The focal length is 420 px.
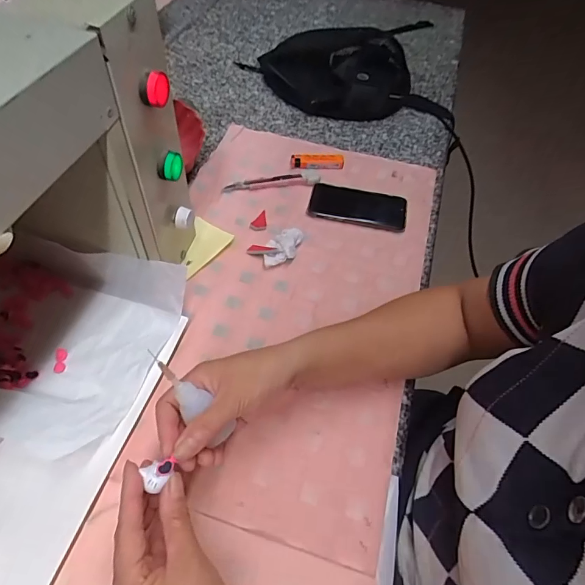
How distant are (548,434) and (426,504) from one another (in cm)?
14.7

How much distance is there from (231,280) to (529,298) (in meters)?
0.320

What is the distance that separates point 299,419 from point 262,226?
0.266 metres

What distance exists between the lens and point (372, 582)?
13.34 inches

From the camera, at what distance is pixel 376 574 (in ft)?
1.123

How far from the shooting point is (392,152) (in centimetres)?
69.9

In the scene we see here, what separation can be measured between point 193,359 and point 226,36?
0.794 meters

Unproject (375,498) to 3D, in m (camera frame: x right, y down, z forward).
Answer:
(0.074, 0.184, 0.376)

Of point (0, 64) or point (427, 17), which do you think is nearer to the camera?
point (0, 64)

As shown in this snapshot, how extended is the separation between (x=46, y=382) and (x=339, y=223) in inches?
15.60

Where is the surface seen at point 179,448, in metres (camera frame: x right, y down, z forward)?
(-0.086, 0.120, 0.321)

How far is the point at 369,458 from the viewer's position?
15.66 inches

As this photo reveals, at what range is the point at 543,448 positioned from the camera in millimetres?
263

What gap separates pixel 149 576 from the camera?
0.276 m

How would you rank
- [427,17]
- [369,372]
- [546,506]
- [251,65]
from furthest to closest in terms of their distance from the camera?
[427,17] → [251,65] → [369,372] → [546,506]

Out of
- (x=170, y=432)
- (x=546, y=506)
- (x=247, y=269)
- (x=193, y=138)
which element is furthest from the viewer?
(x=193, y=138)

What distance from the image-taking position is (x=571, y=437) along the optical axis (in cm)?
25.1

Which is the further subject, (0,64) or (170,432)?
(170,432)

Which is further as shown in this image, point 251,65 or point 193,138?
point 251,65

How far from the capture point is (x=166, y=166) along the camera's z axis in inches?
16.10

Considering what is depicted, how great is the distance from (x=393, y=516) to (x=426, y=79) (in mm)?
818

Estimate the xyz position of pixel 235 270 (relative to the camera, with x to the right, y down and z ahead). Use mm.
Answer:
(-71, -28, 520)

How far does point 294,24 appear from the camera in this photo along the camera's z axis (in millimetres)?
988
